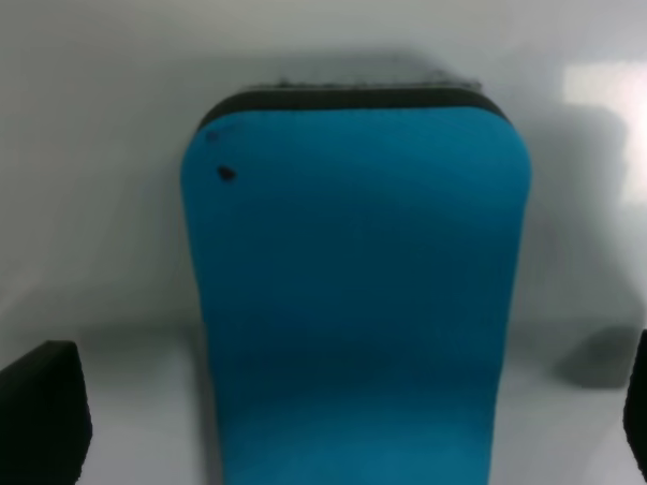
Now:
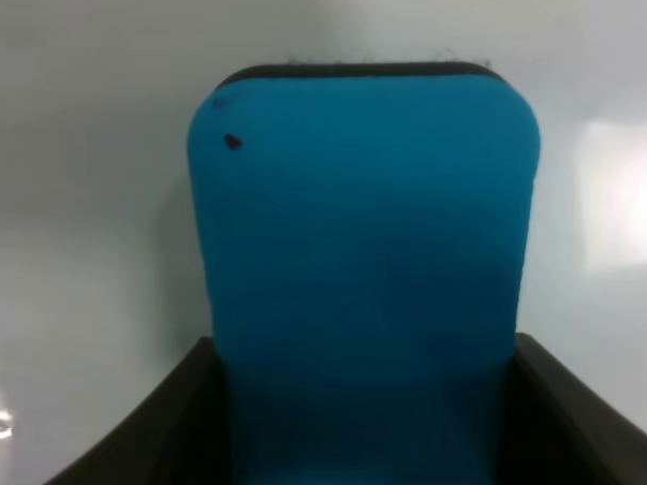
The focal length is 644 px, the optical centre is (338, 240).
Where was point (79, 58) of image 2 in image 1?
[55, 96]
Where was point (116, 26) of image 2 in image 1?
[111, 49]
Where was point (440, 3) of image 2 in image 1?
[618, 25]
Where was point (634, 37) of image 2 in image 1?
out of view
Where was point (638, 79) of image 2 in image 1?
out of view
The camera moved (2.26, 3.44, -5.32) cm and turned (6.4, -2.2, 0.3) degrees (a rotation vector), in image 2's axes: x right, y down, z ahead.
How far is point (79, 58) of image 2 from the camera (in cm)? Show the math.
Same point in image 1: (55, 96)
Lens distortion: small
With the camera's turn undone = (55, 96) rotated by (-6.4, 2.2, -0.3) degrees = (88, 173)
Disparity in y = 173 - 58 = 115 px
Pixels from centre = 173 - 240 = -67 px
Depth = (focal length * move down - pixels from centre * move ahead) / disparity = (644 * 3.44 - (-67) * (-5.32)) / 115 = (2215.36 - 356.44) / 115 = 1858.92 / 115 = 16.2 cm
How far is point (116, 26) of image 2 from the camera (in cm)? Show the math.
Same point in image 1: (111, 49)
Lens distortion: small
With the camera's turn undone = (111, 49) rotated by (-6.4, 2.2, -0.3) degrees = (143, 128)
Disparity in y = 128 - 26 = 102 px
Pixels from centre = 128 - 240 = -112 px
Depth = (focal length * move down - pixels from centre * move ahead) / disparity = (644 * 3.44 - (-112) * (-5.32)) / 102 = (2215.36 - 595.84) / 102 = 1619.52 / 102 = 15.9 cm
